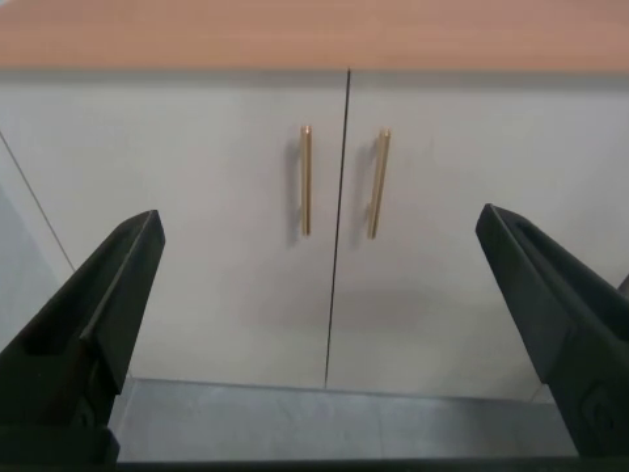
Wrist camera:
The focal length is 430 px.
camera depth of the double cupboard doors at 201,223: 547 mm
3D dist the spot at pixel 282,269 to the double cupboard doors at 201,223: 133 mm
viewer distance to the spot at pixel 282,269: 604 mm
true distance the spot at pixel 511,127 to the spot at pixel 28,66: 483 mm
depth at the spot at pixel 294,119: 438 mm
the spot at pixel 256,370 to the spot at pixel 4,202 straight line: 499 mm
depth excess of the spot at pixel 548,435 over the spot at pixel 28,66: 500 mm
